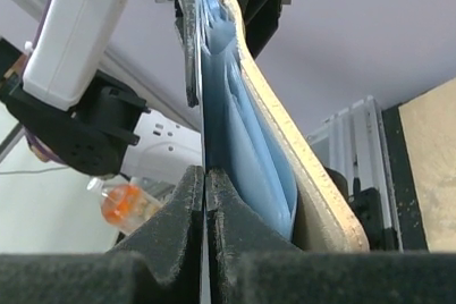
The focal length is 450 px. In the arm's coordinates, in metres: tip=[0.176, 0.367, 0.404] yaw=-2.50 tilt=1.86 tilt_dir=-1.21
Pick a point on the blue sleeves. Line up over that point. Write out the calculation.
Blue sleeves: pixel (235, 119)
Spot straight below the gripper: below the image
Gap right in the image ≈ 0.023 m
Gap up in the image ≈ -0.006 m (measured parallel to the ground, though from here the point appears above the landing spot)
Image right, in the arm's axes = (cos(yaw), sin(yaw)) = (cos(-2.50), sin(-2.50)) = (-0.801, -0.598)
Image up, in the arm's axes = (-sin(yaw), cos(yaw)) = (0.598, -0.801)
Move = gap right × image right + gap up × image up = 0.023 × (-0.801, -0.598) + (-0.006) × (0.598, -0.801) = (-0.022, -0.009) m
Target = tip + move = (0.176, 0.367) + (-0.022, -0.009) = (0.154, 0.358) m
Length of the move = √((-0.022)² + (-0.009)²) = 0.024 m
Lined up to begin with (within 0.02 m)? 0.024 ≥ 0.02, so no
